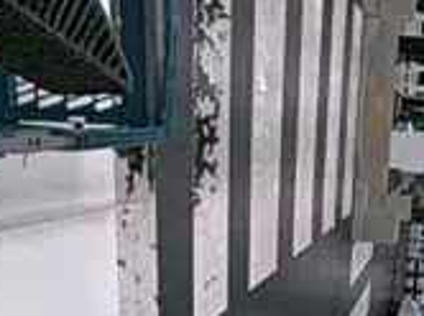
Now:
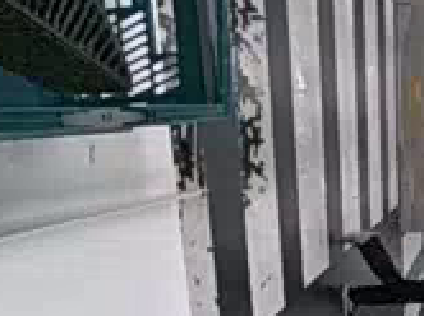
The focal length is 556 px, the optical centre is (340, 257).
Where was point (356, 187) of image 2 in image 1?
[310, 192]
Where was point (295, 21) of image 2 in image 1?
[261, 22]
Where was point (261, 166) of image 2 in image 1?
[215, 166]
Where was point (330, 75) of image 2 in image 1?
[293, 79]
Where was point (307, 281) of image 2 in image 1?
[252, 284]
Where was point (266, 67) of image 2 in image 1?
[228, 66]
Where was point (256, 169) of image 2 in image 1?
[209, 168]
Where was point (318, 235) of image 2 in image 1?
[267, 239]
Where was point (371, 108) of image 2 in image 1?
[332, 115]
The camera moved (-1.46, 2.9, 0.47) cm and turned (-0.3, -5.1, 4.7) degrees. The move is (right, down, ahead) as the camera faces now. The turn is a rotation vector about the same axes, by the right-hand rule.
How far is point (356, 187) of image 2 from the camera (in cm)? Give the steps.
In image 1: (310, 192)
Lens distortion: small
Without the rotation = (310, 192) rotated by (0.3, 5.1, -4.7) degrees = (354, 190)
Disparity in y = 190 - 187 = 3 px, too small to triangulate
Estimated depth ≈ 460.9 cm
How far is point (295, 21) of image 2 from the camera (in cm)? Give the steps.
In image 1: (261, 22)
Lens distortion: small
Without the rotation = (261, 22) rotated by (0.3, 5.1, -4.7) degrees = (292, 26)
Disparity in y = 26 - 21 = 5 px, too small to triangulate
Estimated depth ≈ 313.3 cm
